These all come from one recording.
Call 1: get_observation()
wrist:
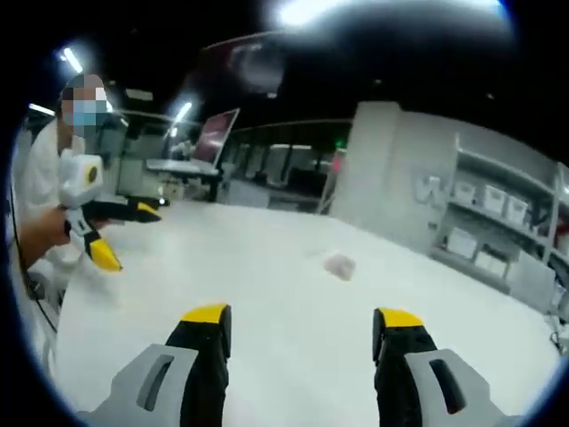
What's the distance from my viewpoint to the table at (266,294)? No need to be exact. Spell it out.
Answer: twenty-five centimetres
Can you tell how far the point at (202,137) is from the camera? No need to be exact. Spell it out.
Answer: eighty-two centimetres
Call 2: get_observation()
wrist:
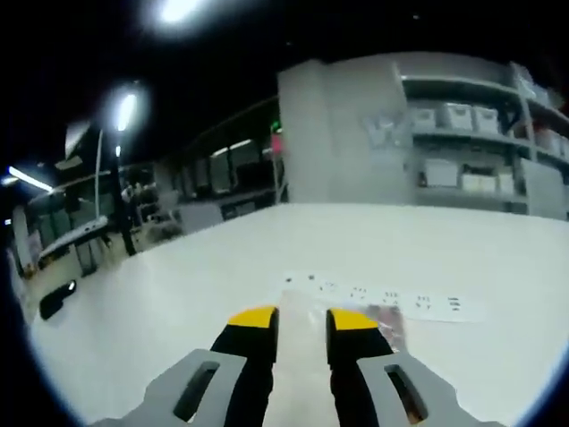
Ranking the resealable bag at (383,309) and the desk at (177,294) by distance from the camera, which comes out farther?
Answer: the desk
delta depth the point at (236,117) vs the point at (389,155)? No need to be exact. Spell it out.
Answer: one hundred twenty-eight centimetres
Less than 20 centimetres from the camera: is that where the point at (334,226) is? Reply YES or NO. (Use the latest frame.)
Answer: NO
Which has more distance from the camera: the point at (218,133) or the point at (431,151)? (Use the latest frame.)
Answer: the point at (218,133)
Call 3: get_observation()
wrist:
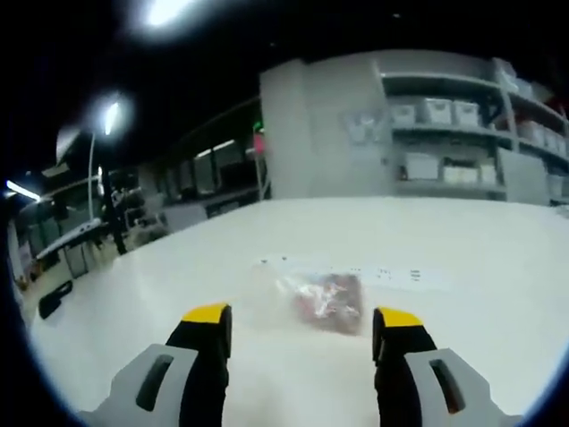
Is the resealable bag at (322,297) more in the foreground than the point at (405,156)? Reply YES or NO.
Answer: YES
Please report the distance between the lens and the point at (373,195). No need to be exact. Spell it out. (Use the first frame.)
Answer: two hundred seventy-one centimetres
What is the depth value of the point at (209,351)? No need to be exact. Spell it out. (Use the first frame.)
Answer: six centimetres
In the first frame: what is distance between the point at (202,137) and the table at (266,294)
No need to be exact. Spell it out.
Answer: eighty-four centimetres
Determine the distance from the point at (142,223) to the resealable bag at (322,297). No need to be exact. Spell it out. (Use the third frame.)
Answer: three hundred fifty-six centimetres
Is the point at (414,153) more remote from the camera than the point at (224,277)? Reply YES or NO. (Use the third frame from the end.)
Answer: YES
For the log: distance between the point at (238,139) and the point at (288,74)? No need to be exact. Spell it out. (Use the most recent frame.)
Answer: one hundred fifty-four centimetres
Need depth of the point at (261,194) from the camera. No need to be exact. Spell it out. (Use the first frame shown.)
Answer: two hundred forty-eight centimetres
